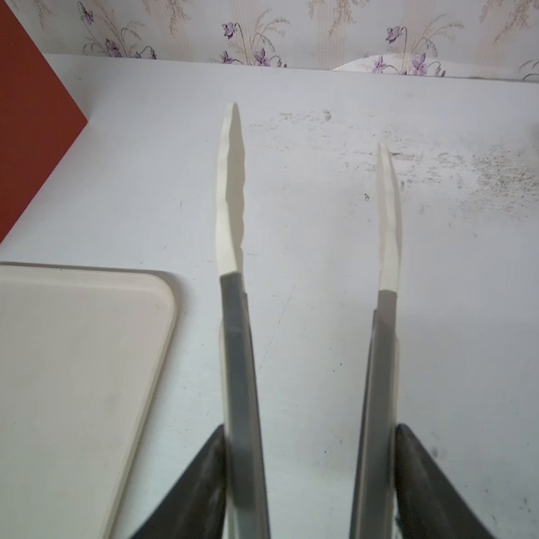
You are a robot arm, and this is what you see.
Given the gripper's current pointing direction, how far ahead of the fingertips is the beige tray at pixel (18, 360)? In centimeters, please.
Roughly 11.4 cm
The beige tray: left or right of the hand?
Left
